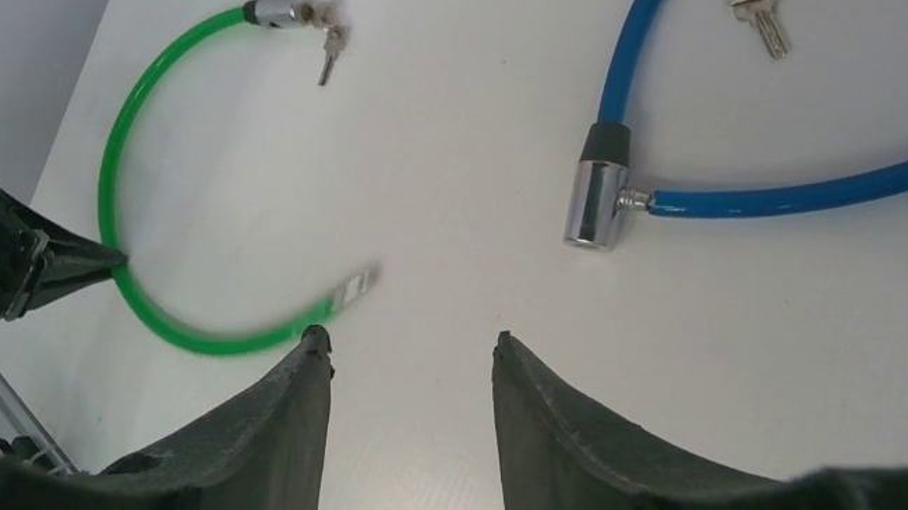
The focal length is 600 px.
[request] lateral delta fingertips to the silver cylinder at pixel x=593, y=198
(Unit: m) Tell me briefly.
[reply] Approximately 0.083 metres to the right.
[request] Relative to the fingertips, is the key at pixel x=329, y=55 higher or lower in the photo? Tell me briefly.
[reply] In the photo, the key at pixel x=329, y=55 appears higher than the fingertips.
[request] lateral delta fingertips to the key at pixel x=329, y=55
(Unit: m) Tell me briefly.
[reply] Approximately 0.059 metres to the left.
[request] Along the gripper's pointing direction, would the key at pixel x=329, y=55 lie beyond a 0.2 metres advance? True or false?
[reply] true
